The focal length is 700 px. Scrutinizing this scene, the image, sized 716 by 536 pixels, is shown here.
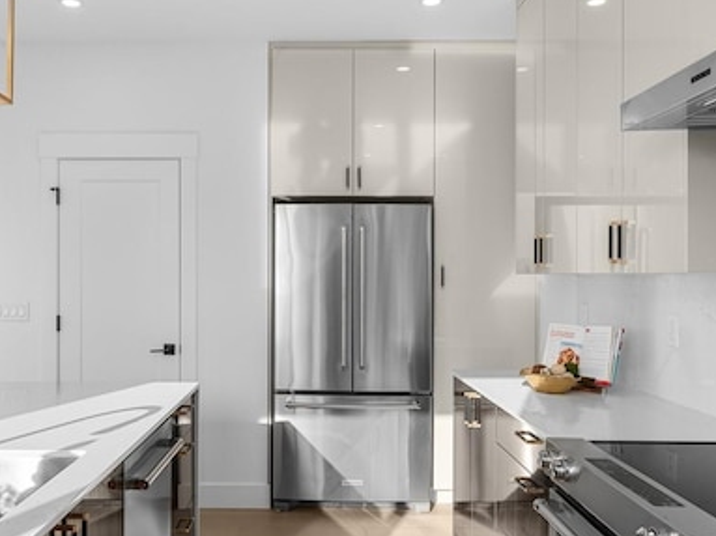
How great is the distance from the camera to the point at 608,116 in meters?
2.49

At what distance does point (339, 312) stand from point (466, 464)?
1.21 meters

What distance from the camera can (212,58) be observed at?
422 centimetres

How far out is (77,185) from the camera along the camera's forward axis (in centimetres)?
419

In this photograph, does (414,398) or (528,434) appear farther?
(414,398)

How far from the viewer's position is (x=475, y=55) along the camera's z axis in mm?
4267

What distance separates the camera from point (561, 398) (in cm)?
277

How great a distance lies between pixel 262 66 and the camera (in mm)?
4220

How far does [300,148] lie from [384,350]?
4.27 feet

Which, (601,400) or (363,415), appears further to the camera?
(363,415)

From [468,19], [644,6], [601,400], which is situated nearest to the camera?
[644,6]

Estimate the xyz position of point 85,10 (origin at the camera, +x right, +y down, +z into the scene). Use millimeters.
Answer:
(-1460, -1377, 3665)

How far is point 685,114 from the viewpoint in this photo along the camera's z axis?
185 cm

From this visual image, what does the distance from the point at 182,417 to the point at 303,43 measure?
2.50 metres

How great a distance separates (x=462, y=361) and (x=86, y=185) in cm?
252

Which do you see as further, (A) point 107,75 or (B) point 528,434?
(A) point 107,75

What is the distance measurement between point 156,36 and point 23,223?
1.40 metres

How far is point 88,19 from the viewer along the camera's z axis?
12.5 feet

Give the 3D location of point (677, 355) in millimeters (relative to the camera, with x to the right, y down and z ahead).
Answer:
(1160, 322, 2630)

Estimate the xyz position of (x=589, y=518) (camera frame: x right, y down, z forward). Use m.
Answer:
(0.58, 0.64, 1.80)

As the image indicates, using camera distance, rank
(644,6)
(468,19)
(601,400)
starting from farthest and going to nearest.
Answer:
(468,19) > (601,400) > (644,6)

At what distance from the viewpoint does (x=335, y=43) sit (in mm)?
4218

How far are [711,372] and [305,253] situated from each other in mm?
2286
